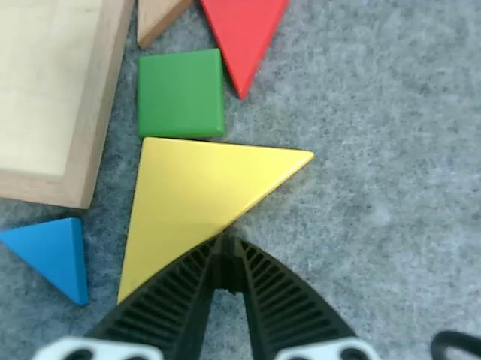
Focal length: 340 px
To grasp the green square, what opening width is needed? Give it in mm. No need to be exact.
36
please estimate depth for the big yellow triangle located at <198, 199>
Give it in mm. No need to be exact.
129
How far off is the green square from whoever took this picture? Give it in mm. No need to be exact.
139
